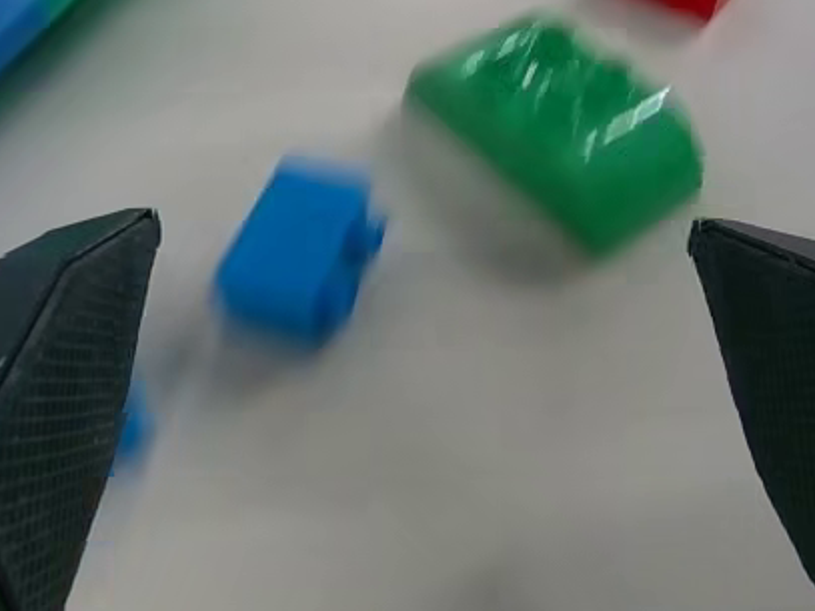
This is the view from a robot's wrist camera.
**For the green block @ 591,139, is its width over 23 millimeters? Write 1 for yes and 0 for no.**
1

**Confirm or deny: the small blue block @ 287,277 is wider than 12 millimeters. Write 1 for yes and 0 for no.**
1

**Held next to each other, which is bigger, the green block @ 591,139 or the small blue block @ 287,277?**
The green block

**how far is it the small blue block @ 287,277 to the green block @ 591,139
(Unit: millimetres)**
Roughly 68 millimeters

